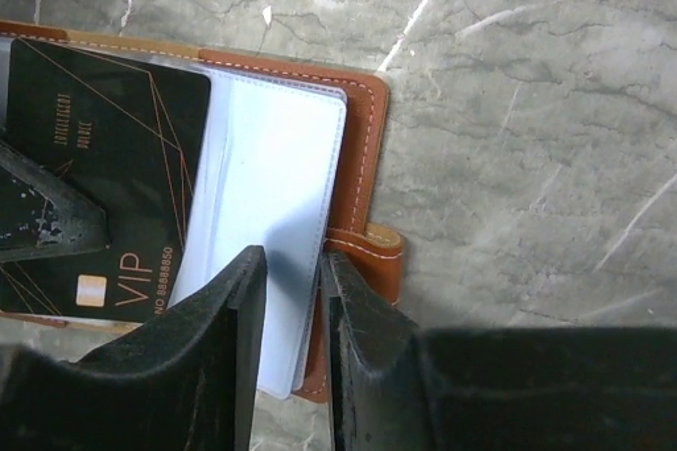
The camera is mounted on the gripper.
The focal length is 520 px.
[INFO] fingertip-to-dark credit card located at x=114, y=124 lateral offset: left by 5.5 cm
[INFO] Euclidean distance to the wallet located at x=372, y=245 from fingertips: 2.0 cm
[INFO] TCP approach distance the dark credit card located at x=114, y=124: 3.1 cm
